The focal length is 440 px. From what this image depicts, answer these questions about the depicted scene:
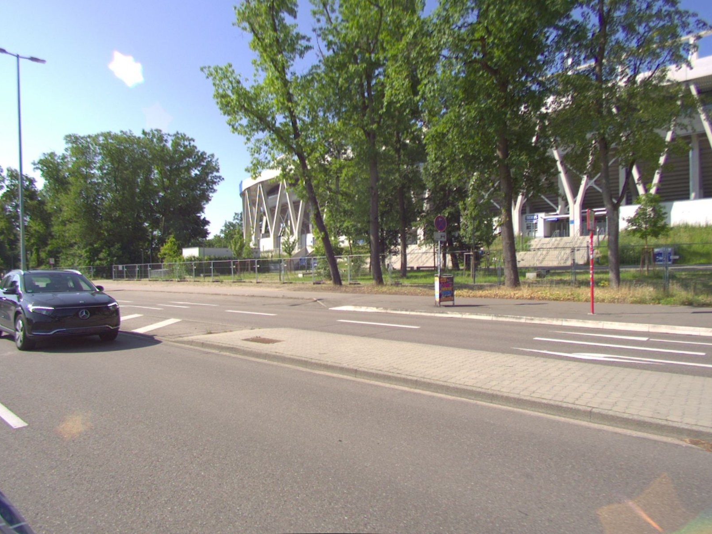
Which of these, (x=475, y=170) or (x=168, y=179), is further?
(x=168, y=179)

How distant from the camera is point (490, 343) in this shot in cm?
945

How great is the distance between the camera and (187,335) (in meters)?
10.8

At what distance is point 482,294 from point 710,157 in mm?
61354

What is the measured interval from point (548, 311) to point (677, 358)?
6.82 meters

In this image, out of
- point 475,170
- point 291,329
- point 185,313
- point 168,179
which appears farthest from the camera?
point 168,179

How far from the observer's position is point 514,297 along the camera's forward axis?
1895 cm

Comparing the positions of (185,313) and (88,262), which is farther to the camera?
(88,262)

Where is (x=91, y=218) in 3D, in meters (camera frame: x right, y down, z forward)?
(-41.72, -7.35, 67.90)

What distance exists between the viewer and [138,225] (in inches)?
2851

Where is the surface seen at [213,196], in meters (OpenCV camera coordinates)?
(-25.25, -12.19, 77.24)

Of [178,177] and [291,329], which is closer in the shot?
[291,329]

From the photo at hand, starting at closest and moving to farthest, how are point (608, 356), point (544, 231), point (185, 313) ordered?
point (608, 356), point (185, 313), point (544, 231)

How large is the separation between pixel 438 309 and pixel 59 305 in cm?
1146

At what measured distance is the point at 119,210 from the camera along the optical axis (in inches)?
2619

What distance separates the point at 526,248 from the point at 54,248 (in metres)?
74.1

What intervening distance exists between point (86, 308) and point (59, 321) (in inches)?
31.6

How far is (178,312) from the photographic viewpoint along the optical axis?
1792cm

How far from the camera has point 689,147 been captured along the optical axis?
56.7ft

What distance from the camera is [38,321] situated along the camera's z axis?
30.5 feet

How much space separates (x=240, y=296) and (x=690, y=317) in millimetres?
21245

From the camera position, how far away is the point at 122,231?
221 feet

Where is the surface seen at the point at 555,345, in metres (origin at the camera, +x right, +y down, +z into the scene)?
(4.05, 1.55, 9.29)
